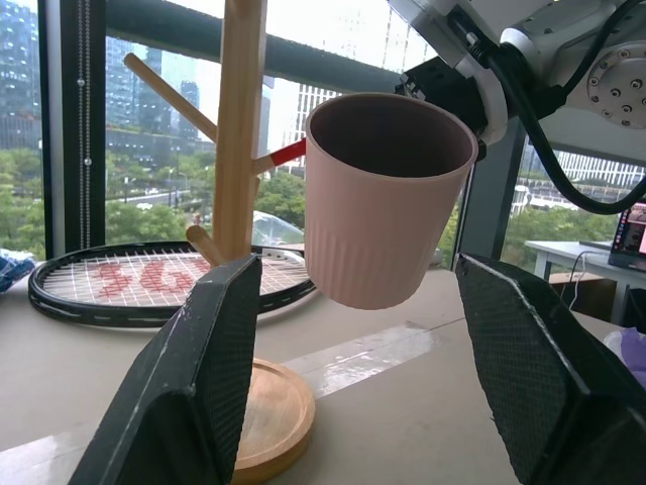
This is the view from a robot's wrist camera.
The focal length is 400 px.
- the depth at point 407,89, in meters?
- About 0.264 m
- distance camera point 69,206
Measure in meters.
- About 0.672 m
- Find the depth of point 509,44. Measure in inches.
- About 9.6 in
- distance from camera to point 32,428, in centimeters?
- About 22.8 cm
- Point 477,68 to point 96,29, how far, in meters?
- About 0.624 m
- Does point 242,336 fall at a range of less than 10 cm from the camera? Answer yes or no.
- Yes
